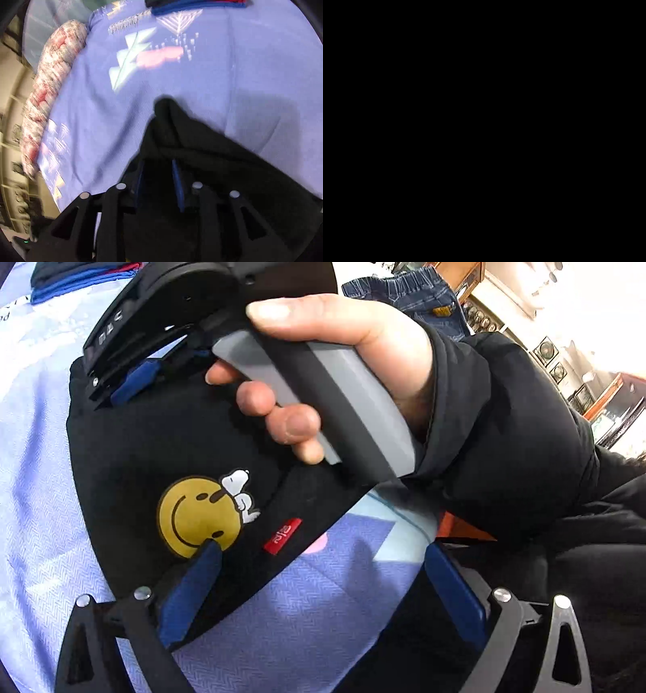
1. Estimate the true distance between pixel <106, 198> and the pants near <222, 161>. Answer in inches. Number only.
3.6
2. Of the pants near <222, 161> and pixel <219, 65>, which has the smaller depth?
pants near <222, 161>
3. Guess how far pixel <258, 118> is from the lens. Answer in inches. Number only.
3.5
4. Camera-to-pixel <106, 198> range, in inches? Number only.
2.4
